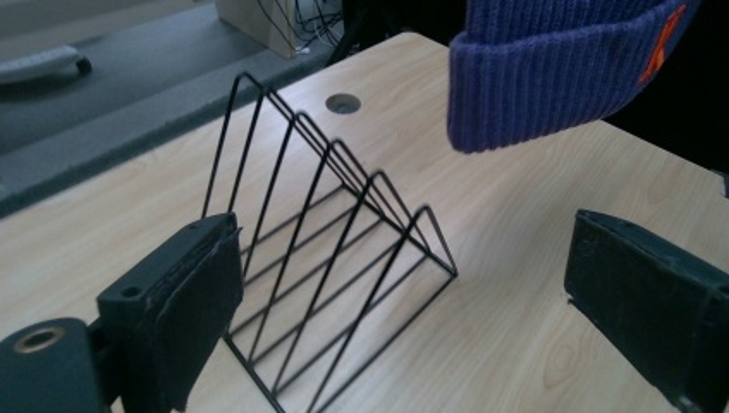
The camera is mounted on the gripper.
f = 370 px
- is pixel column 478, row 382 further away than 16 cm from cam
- Yes
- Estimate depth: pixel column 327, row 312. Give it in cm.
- 32.7 cm
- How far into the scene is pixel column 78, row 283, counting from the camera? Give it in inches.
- 13.0 in
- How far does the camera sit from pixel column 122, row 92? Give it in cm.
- 145.0 cm
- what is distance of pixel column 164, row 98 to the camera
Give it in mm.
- 1434 mm
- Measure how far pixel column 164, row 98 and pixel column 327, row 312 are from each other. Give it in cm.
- 142.8 cm
